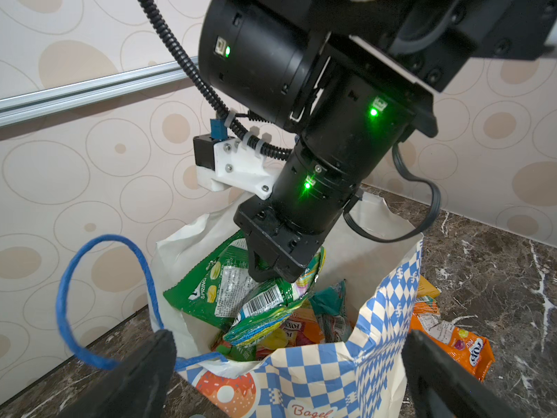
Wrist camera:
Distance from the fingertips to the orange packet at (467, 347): 39.4 centimetres.
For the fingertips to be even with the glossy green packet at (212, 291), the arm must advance 12.1 centimetres.
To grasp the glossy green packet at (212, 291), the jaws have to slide left.
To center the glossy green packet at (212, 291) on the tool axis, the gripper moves 8.2 centimetres to the left and 9.6 centimetres down.
